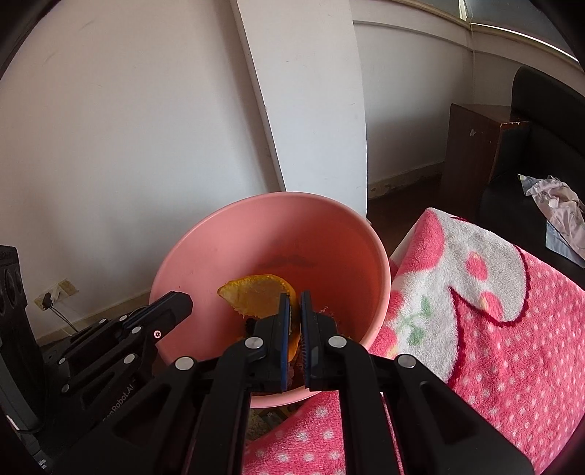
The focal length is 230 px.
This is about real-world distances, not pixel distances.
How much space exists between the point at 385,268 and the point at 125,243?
0.848m

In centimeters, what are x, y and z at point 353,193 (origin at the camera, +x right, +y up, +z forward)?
(19.8, 15.7, 72.3)

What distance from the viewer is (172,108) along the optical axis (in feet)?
1.527

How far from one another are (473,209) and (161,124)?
3.177ft

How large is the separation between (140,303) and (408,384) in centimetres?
108.2

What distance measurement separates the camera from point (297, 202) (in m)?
0.260

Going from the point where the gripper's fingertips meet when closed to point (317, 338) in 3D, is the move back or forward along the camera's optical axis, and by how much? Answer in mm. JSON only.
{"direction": "back", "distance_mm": 47}

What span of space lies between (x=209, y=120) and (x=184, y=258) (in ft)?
1.535

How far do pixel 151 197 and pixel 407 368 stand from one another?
2.470 ft

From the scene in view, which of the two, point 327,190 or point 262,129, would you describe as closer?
point 262,129

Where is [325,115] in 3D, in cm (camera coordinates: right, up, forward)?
(8.2, 32.4, 51.7)

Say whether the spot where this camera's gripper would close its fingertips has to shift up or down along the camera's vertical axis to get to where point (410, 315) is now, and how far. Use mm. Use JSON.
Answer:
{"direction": "down", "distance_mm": 25}

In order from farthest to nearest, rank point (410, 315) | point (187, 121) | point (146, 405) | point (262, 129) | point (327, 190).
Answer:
point (327, 190), point (262, 129), point (187, 121), point (410, 315), point (146, 405)

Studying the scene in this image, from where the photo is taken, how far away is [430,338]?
0.144m

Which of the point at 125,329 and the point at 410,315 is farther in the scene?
the point at 410,315

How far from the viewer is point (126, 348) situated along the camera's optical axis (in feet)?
0.271

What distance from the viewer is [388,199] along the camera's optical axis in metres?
1.040

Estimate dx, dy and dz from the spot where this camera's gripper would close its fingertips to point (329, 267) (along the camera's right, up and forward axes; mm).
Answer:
(45, 1, 161)

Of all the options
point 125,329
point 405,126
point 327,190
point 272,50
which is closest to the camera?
point 125,329

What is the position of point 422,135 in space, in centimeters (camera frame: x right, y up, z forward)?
(67.0, 54.6, 93.8)

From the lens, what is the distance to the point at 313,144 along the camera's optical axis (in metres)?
0.565

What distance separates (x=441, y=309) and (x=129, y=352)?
0.742 ft

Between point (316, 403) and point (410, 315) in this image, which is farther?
point (410, 315)

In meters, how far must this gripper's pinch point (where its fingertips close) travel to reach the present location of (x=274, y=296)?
0.016

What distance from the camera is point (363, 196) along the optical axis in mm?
748

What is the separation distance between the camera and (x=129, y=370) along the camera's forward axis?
0.069 meters

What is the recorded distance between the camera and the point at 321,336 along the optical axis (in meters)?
0.086
